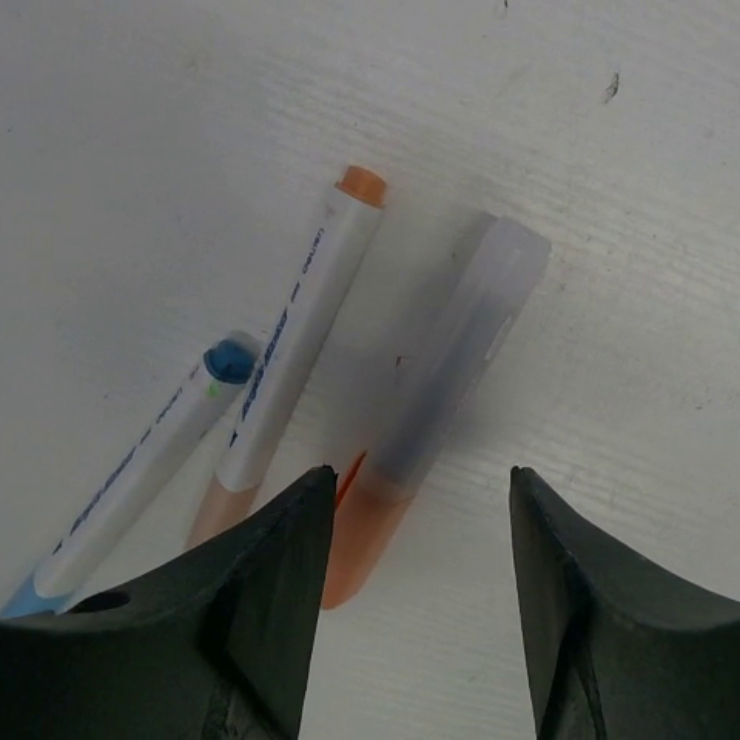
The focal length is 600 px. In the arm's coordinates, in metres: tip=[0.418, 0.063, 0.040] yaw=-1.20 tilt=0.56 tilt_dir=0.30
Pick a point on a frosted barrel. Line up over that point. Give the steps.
Frosted barrel: pixel (452, 355)
Where the gripper would land: (425, 443)
Offset right in the picture ≈ 0.007 m
Offset up in the picture ≈ 0.024 m
Picture right, in the arm's axes = (cos(yaw), sin(yaw)) = (cos(-1.20), sin(-1.20)) = (0.362, -0.932)
Picture up, in the arm's axes = (-sin(yaw), cos(yaw)) = (0.932, 0.362)
Move = offset right * picture right + offset up * picture up = 0.007 * (0.362, -0.932) + 0.024 * (0.932, 0.362) = (0.025, 0.002) m
Target = tip + move = (0.418, 0.063) + (0.025, 0.002) = (0.443, 0.065) m
Distance to move = sqrt(0.025^2 + 0.002^2) = 0.025 m
Already lined up (within 0.02 m)? 0.025 >= 0.02, so no
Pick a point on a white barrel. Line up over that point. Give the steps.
White barrel: pixel (302, 330)
Where the gripper would land: (425, 443)
Offset right in the picture ≈ -0.032 m
Offset up in the picture ≈ 0.032 m
Picture right, in the arm's axes = (cos(yaw), sin(yaw)) = (cos(-1.20), sin(-1.20)) = (0.362, -0.932)
Picture up, in the arm's axes = (-sin(yaw), cos(yaw)) = (0.932, 0.362)
Move = offset right * picture right + offset up * picture up = -0.032 * (0.362, -0.932) + 0.032 * (0.932, 0.362) = (0.018, 0.041) m
Target = tip + move = (0.418, 0.063) + (0.018, 0.041) = (0.436, 0.104) m
Distance to move = sqrt(0.018^2 + 0.041^2) = 0.045 m
Already lined up (within 0.02 m)? 0.045 >= 0.02, so no
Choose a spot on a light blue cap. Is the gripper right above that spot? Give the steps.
Light blue cap: pixel (22, 595)
Where the gripper would land: (425, 443)
Offset right in the picture ≈ -0.119 m
Offset up in the picture ≈ -0.047 m
Picture right, in the arm's axes = (cos(yaw), sin(yaw)) = (cos(-1.20), sin(-1.20)) = (0.362, -0.932)
Picture up, in the arm's axes = (-sin(yaw), cos(yaw)) = (0.932, 0.362)
Move = offset right * picture right + offset up * picture up = -0.119 * (0.362, -0.932) + (-0.047) * (0.932, 0.362) = (-0.087, 0.094) m
Target = tip + move = (0.418, 0.063) + (-0.087, 0.094) = (0.331, 0.157) m
Distance to move = sqrt((-0.087)^2 + 0.094^2) = 0.128 m
Lined up (within 0.02 m)? 0.128 >= 0.02, so no
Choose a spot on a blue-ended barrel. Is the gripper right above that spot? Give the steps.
Blue-ended barrel: pixel (230, 363)
Where the gripper would land: (425, 443)
Offset right in the picture ≈ -0.051 m
Offset up in the picture ≈ 0.024 m
Picture right, in the arm's axes = (cos(yaw), sin(yaw)) = (cos(-1.20), sin(-1.20)) = (0.362, -0.932)
Picture up, in the arm's axes = (-sin(yaw), cos(yaw)) = (0.932, 0.362)
Move = offset right * picture right + offset up * picture up = -0.051 * (0.362, -0.932) + 0.024 * (0.932, 0.362) = (0.004, 0.056) m
Target = tip + move = (0.418, 0.063) + (0.004, 0.056) = (0.422, 0.119) m
Distance to move = sqrt(0.004^2 + 0.056^2) = 0.056 m
Lined up (within 0.02 m)? 0.056 >= 0.02, so no
